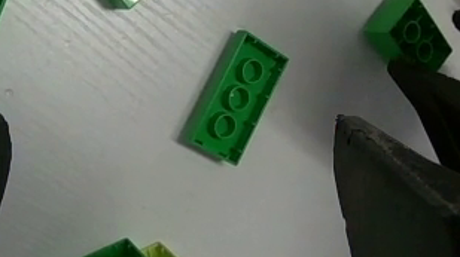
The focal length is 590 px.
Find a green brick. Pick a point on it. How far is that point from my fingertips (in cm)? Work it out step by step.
Where the fingertips would meet: at (168, 127), depth ≈ 14.9 cm
Green brick: at (246, 77), depth ≈ 30.9 cm
Ahead = object depth - fingertip depth = 30.9 - 14.9 = 16.0 cm
Right of the fingertips ≈ 3.5 cm
Down from the fingertips ≈ -0.8 cm
Distance = sqrt(ahead^2 + right^2 + down^2) = sqrt(16.0^2 + 3.5^2 + (-0.8)^2) = 16.4 cm
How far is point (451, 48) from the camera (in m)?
0.350
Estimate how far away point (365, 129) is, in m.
0.130
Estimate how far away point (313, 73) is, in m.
0.337
